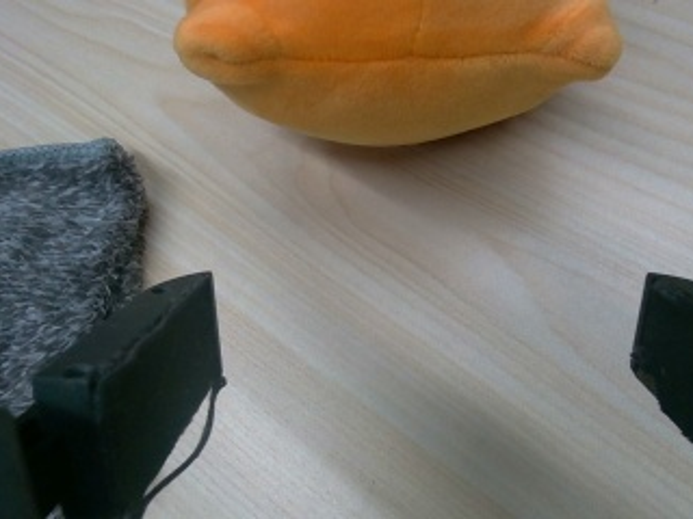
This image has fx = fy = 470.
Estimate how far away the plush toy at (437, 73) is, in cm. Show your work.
Actual span ≈ 10.6 cm
Edges: (195, 73), (605, 73)
Apparent span = 605 − 195 = 410 px
Depth = focal length × actual span ÷ apparent span = 470 × 10.6 ÷ 410 = 12.2 cm
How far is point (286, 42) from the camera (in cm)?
11.2
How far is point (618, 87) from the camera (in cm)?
17.9
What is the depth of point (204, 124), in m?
0.202
